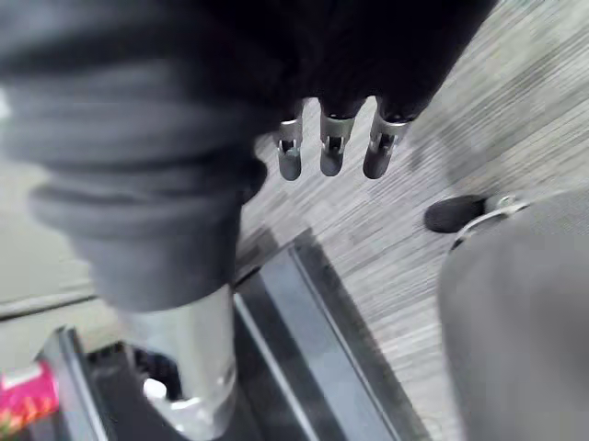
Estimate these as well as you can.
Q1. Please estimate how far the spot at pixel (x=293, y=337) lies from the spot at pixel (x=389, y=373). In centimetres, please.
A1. 25.8 centimetres.

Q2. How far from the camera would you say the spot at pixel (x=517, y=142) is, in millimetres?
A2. 492 millimetres.

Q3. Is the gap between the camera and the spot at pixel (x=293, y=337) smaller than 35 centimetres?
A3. No.

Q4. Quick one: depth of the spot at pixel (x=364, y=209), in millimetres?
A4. 652 millimetres.

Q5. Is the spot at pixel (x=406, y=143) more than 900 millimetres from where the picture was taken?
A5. No.

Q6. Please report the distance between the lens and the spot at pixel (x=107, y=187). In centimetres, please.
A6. 5.2 centimetres.

